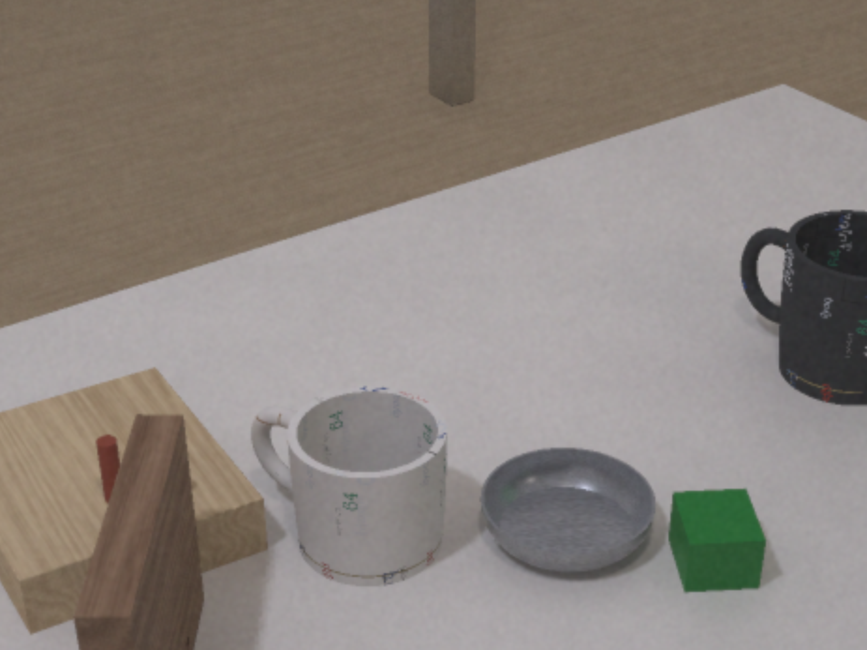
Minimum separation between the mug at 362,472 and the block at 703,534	4.4in
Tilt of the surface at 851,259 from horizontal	87 degrees
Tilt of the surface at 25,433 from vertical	90 degrees
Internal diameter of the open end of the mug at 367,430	2.7in
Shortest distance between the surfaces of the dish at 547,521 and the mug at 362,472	0.7in
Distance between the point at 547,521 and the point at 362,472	4.7in
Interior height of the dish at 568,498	0.7in
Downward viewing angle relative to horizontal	31 degrees
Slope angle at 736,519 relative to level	0 degrees
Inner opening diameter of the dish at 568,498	3.3in
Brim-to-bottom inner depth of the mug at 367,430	2.3in
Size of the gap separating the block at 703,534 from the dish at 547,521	0.3in
